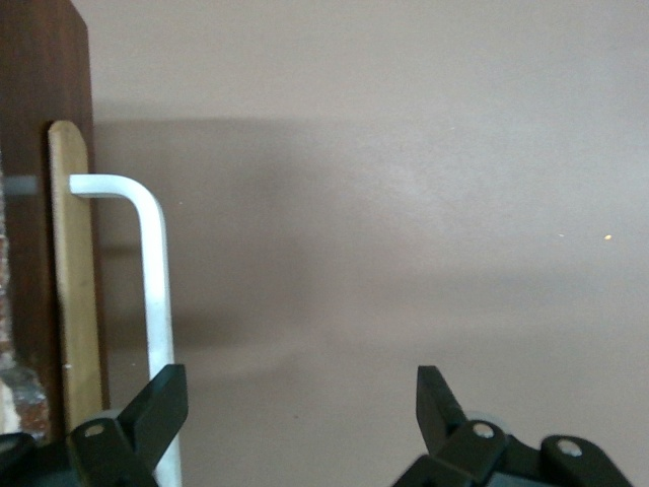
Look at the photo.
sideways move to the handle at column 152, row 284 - 5.7 centimeters to the left
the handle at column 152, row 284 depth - 15.2 centimeters
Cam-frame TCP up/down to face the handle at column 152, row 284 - up
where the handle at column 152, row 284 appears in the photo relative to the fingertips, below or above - above
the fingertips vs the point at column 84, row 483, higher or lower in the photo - higher
